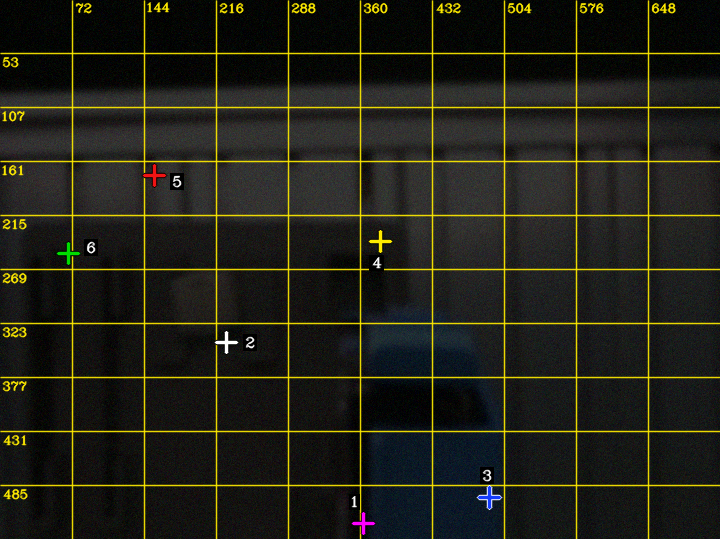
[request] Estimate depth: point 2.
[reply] Point 2 sits about 44.7 cm away.
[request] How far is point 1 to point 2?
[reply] approx 33.1 cm
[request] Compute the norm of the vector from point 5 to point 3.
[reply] Approximately 37.0 cm.
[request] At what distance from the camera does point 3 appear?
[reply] Looks like 12.0 cm.
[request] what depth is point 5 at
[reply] 45.6 cm, roughly.
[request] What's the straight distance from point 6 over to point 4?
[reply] About 16.6 cm.
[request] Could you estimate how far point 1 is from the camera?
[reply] 12.4 cm or so.
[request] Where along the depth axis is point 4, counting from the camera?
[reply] Looks like 45.1 cm.
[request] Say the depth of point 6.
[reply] It's 44.1 cm away.
